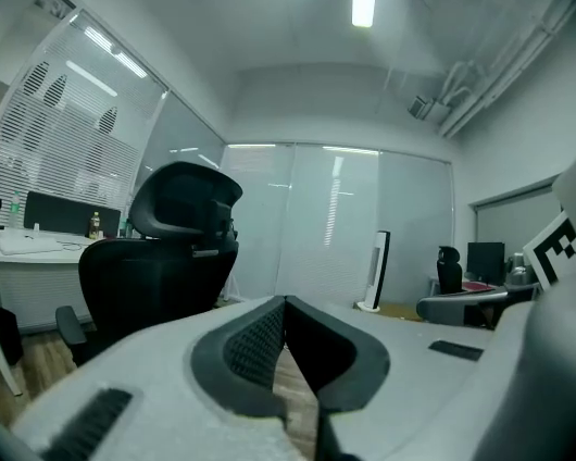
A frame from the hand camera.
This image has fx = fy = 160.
(1) From this vantage point, how far off is point (x=229, y=149) in m? Just the number.
Solution: 2.40
(2) camera to point (x=418, y=141) distance pls
(Unit: m) Just the number.
Solution: 1.87
(3) Along the viewing direction, how far away is point (x=359, y=262) in m? Just the number.
Solution: 1.97
(4) 3 m — is point (x=303, y=165) closer than that to the camera? Write 1 for yes and 0 for no.
Solution: 1
(5) Compare the depth of point (x=225, y=101) and point (x=232, y=245); which is closer to the camera?
Solution: point (x=232, y=245)
